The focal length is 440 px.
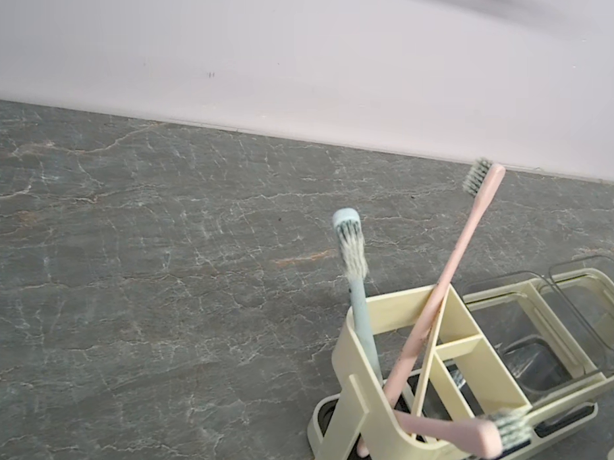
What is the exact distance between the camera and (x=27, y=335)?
312 millimetres

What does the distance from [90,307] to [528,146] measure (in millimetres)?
585

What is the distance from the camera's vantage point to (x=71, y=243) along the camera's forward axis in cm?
37.4

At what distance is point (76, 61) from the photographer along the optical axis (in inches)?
20.09

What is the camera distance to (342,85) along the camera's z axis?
0.548m

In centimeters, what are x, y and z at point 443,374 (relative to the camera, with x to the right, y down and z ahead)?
(6.6, 6.6, 20.2)

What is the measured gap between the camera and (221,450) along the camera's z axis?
0.272m

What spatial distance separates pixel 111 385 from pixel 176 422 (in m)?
0.047

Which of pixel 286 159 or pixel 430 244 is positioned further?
pixel 286 159

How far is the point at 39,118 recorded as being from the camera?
48.0 centimetres

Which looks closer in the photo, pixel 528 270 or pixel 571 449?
pixel 571 449

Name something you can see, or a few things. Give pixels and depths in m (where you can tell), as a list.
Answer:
- pink toothbrush (452, 272)
- cream toothbrush holder (365, 394): 0.202 m

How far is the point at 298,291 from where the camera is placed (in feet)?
1.227

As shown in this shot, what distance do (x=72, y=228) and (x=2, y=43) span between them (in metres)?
0.221

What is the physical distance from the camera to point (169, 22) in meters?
0.496

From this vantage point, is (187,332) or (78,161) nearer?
(187,332)

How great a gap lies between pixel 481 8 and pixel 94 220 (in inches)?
17.84

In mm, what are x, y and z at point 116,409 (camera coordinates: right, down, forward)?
(-112, 103, 284)
